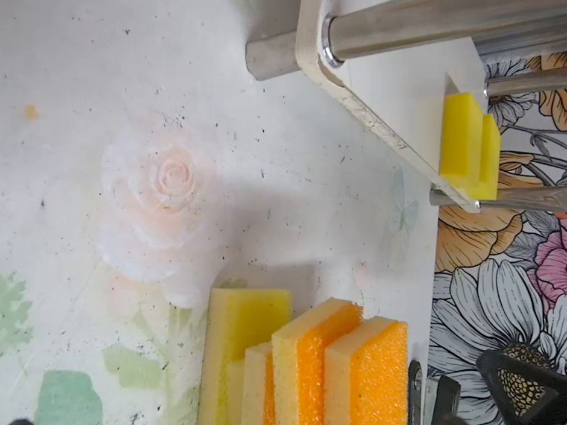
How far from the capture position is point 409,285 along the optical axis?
1.966 ft

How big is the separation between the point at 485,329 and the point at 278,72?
615 millimetres

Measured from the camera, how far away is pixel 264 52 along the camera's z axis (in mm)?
284

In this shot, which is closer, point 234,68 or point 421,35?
point 421,35

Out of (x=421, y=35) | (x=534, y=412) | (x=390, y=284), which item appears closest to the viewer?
(x=421, y=35)

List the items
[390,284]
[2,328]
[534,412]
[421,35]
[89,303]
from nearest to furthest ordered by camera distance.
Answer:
[2,328] → [89,303] → [421,35] → [534,412] → [390,284]

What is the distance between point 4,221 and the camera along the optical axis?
0.163 m

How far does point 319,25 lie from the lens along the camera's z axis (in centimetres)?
24.9

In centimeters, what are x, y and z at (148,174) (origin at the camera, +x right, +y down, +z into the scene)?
(-7.8, -2.0, 22.4)

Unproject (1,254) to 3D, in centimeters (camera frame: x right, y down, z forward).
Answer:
(-12.1, 1.7, 16.2)

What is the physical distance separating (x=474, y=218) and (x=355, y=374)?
0.630 meters

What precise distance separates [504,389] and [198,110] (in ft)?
0.998

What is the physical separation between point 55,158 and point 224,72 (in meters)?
0.133

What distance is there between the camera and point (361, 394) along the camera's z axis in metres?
0.204

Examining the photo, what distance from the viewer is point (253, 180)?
0.304 meters

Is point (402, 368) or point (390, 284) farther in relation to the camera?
point (390, 284)

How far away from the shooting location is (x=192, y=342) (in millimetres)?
255

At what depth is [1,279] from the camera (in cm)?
16.2

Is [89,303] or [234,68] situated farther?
[234,68]

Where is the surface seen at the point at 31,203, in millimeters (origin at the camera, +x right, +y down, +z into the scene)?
(-114, -4, 172)

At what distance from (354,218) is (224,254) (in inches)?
8.08

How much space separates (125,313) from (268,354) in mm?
81

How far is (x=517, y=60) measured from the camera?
76.1 cm
